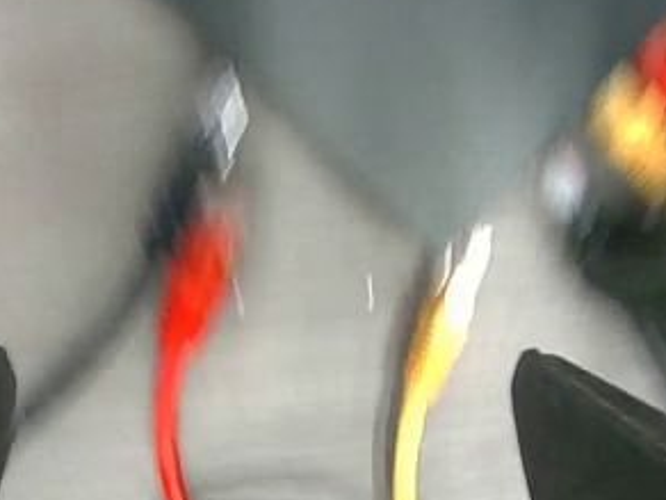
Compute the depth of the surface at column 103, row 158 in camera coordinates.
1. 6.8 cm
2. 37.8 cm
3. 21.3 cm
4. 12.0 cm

3.

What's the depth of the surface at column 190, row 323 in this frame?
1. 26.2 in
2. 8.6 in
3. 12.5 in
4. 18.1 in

2.

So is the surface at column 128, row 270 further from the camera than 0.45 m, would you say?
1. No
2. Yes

1.

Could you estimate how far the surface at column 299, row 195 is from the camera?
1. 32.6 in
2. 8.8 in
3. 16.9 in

2.

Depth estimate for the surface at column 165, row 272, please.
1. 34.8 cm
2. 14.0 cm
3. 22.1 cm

3.

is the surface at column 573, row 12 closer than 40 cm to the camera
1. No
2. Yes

2.

